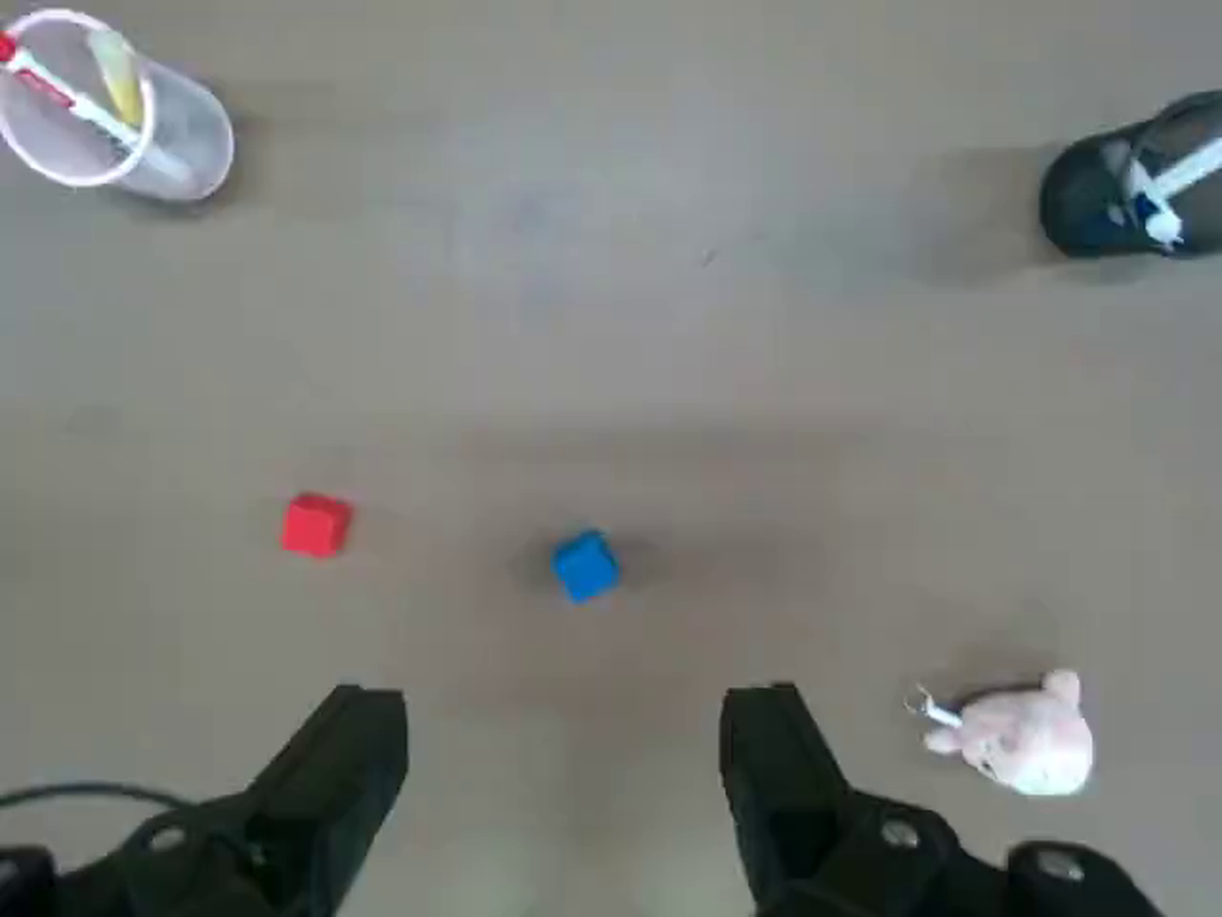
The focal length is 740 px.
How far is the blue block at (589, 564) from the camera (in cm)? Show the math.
Actual size ≈ 4.3 cm
Endpoints: (559, 580), (612, 553)
Size in pixels = sqrt((612 - 559)^2 + (580 - 553)^2) = 59 px
Depth = focal length * actual size / size in pixels = 740 * 4.3 / 59 = 53.9 cm
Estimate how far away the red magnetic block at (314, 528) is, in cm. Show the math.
Actual size ≈ 4.5 cm
Endpoints: (308, 555), (323, 496)
Size in pixels = sqrt((323 - 308)^2 + (555 - 496)^2) = 61 px
Depth = focal length * actual size / size in pixels = 740 * 4.5 / 61 = 54.6 cm
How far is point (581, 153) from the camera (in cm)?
51.0
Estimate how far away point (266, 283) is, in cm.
52.7
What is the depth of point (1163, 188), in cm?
42.8
